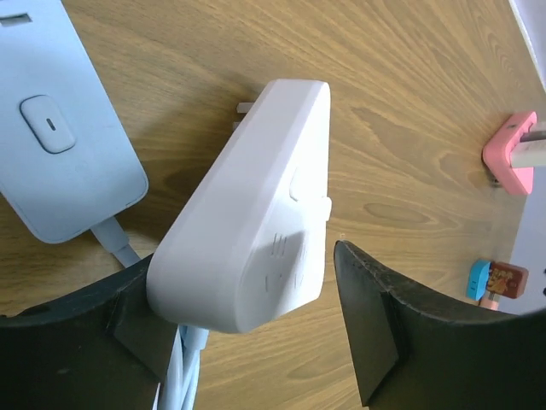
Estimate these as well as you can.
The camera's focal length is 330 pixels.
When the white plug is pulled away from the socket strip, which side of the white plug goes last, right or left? left
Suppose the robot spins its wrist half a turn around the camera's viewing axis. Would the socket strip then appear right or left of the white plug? right
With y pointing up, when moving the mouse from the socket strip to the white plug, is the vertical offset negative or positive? negative
